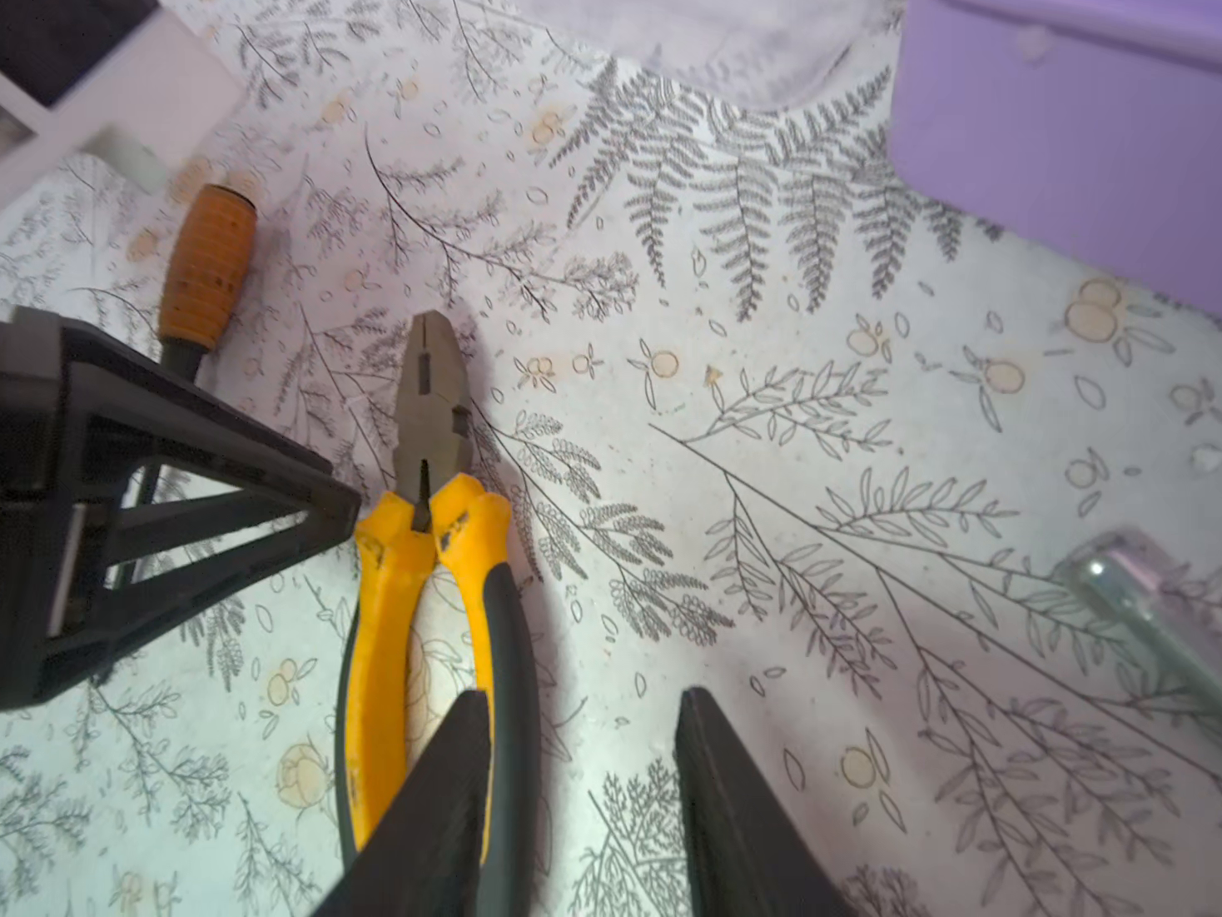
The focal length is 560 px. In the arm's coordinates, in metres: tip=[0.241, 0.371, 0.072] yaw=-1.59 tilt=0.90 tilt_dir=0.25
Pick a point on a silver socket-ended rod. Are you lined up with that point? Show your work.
Silver socket-ended rod: pixel (1219, 681)
Going straight down, the gripper lands at: (649, 696)
Error right in the picture ≈ 0.118 m
Error up in the picture ≈ 0.004 m
Picture right, in the arm's axes = (cos(yaw), sin(yaw)) = (cos(-1.59), sin(-1.59)) = (-0.019, -1.000)
Picture up, in the arm's axes = (-sin(yaw), cos(yaw)) = (1.000, -0.019)
Move = error right · picture right + error up · picture up = 0.118 · (-0.019, -1.000) + 0.004 · (1.000, -0.019) = (0.002, -0.118) m
New position = tip + move = (0.241, 0.371) + (0.002, -0.118) = (0.243, 0.253) m
Length of the move = √(0.002² + (-0.118)²) = 0.118 m
Lined up (within 0.02 m)? 0.118 ≥ 0.02, so no
